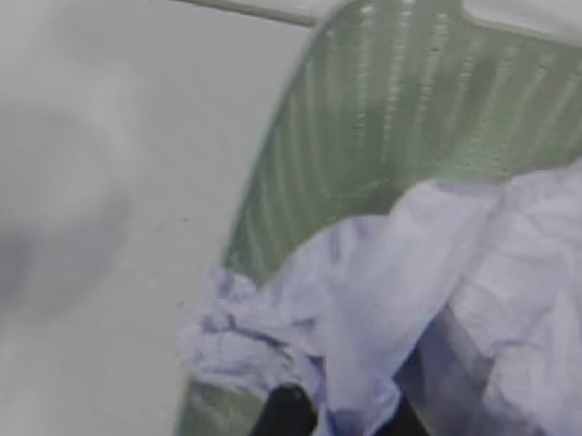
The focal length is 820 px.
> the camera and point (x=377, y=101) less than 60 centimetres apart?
Yes.
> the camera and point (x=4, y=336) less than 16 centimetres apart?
No.
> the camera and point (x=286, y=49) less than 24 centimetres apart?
No.
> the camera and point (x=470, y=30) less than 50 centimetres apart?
Yes.
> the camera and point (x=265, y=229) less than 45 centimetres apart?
Yes.
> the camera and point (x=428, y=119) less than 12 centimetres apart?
No.
